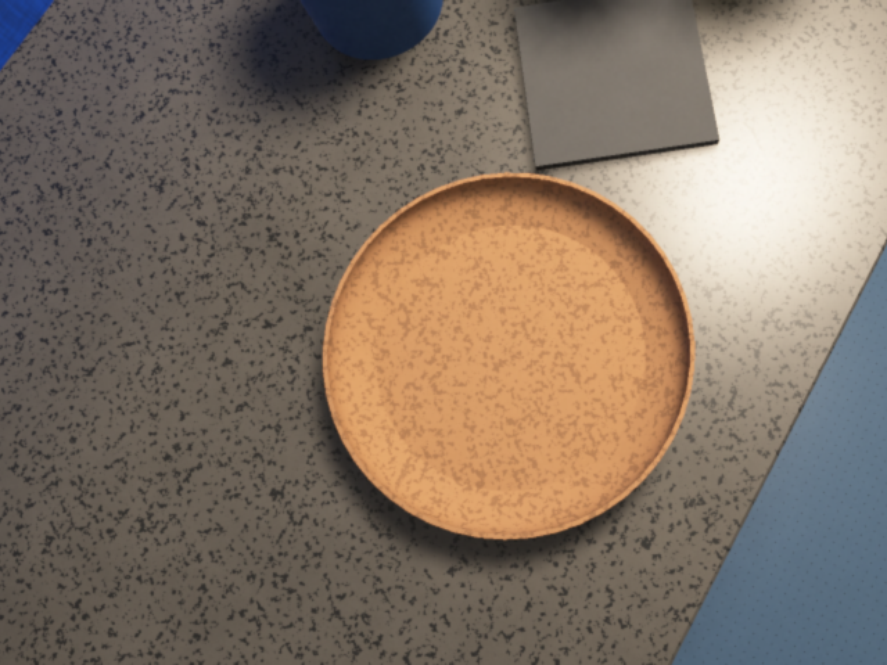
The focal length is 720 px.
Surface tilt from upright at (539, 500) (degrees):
66°
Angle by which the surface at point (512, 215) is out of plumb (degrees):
67°
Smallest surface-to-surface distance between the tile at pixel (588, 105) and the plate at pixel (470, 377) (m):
0.019 m
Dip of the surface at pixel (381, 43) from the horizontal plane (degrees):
87°
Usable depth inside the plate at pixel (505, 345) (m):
0.020 m
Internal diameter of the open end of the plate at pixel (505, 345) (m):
0.191 m
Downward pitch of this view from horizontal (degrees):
74°
